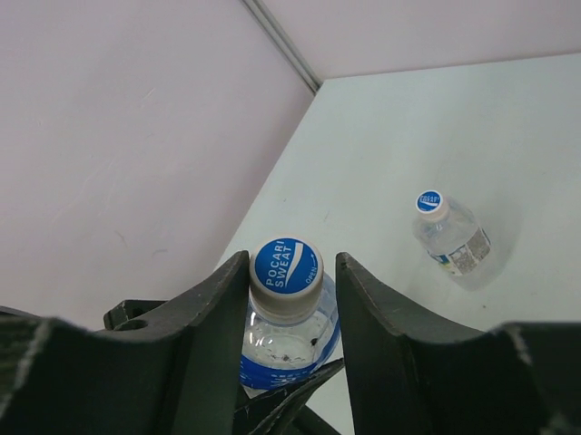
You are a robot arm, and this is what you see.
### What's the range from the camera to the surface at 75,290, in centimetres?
72.0

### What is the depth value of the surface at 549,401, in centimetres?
3.0

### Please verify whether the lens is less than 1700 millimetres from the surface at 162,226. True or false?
True

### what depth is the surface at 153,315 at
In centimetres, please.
8.3

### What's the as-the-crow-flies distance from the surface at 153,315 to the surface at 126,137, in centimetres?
73.5

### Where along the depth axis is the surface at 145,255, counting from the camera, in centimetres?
80.2

